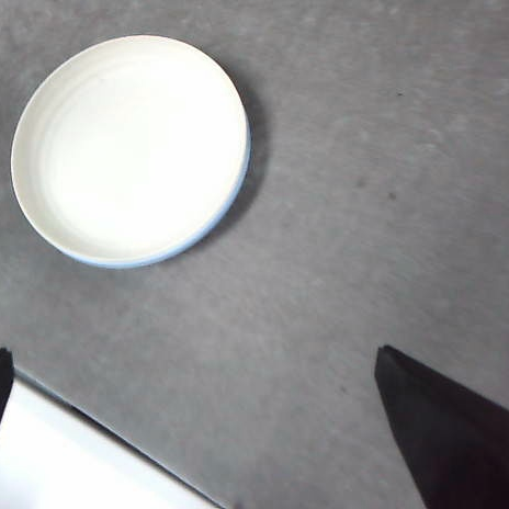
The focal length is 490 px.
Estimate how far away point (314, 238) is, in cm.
37.6
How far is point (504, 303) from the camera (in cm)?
33.2
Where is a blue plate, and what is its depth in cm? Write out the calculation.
Pixel: (227, 201)
Endpoints: (44, 238), (218, 64)
Span in the image = √((218 - 44)² + (238 - 64)²) = 246 px
True span ≈ 20.0 cm
Distance = focal length · true span / span in the image = 490 · 20.0 / 246 = 39.8 cm
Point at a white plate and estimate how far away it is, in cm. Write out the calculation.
Pixel: (127, 145)
Endpoints: (43, 239), (217, 65)
Span in the image = √((217 - 43)² + (239 - 65)²) = 246 px
True span ≈ 20.0 cm
Distance = focal length · true span / span in the image = 490 · 20.0 / 246 = 39.8 cm
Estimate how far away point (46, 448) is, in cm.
38.2
